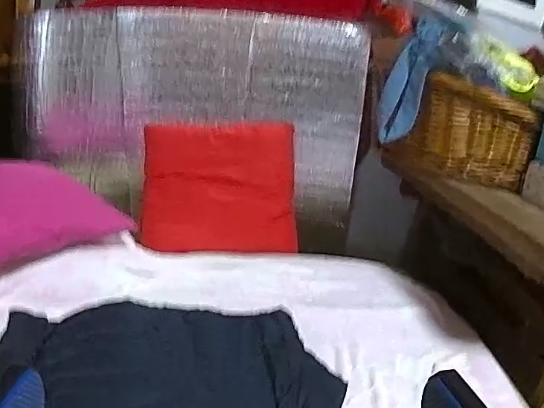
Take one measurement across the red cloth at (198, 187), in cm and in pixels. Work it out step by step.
True size ≈ 38.0 cm
Opposite edges: (144, 187), (293, 187)
Size in pixels = 293 - 144 = 149 px
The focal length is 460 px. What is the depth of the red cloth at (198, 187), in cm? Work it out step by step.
Depth = focal length × true size / size in pixels = 460 × 38.0 / 149 = 117.3 cm
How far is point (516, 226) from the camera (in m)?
0.62
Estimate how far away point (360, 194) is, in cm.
130.1
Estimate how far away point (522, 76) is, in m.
0.77
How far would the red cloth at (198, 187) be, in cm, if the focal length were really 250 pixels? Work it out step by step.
Depth = focal length × true size / size in pixels = 250 × 38.0 / 149 = 63.8 cm
